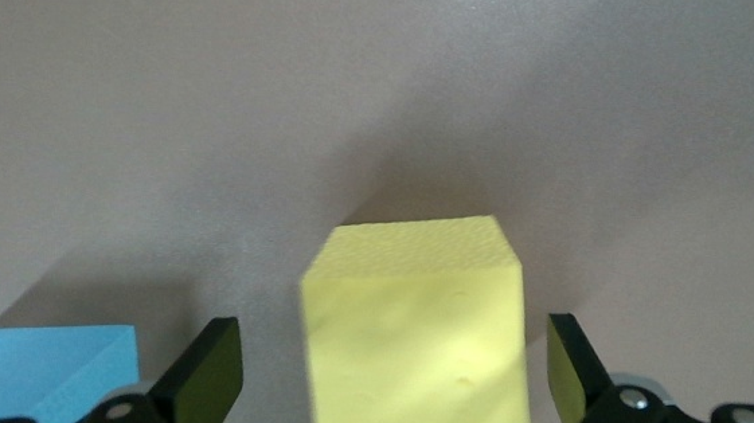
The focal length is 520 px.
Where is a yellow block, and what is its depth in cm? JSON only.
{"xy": [415, 312], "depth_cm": 14.2}
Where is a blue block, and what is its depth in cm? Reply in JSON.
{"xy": [57, 372], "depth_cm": 17.2}
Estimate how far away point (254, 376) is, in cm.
20.8
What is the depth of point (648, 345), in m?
0.21
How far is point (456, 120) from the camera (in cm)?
19.9
